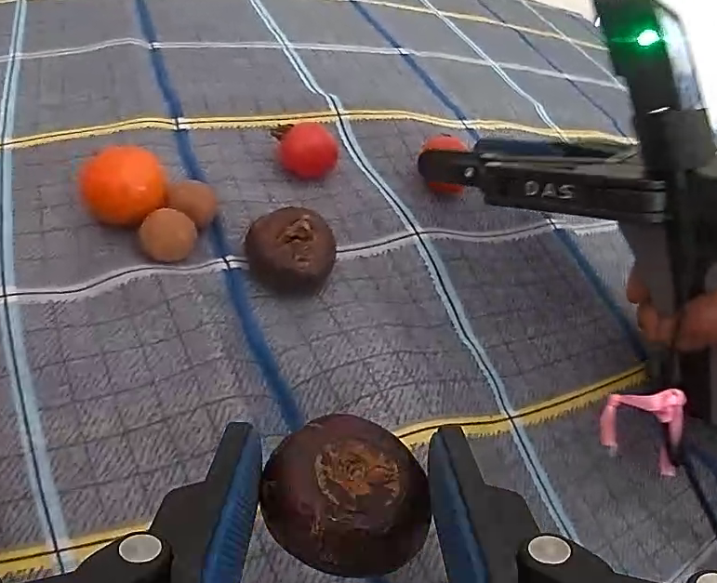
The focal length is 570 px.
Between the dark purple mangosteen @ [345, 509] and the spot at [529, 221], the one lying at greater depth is the spot at [529, 221].
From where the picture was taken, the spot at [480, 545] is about 8.1cm away.
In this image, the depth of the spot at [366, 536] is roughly 10.5cm.
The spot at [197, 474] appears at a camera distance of 19.1cm.
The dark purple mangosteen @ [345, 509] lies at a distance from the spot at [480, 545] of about 3.3cm.
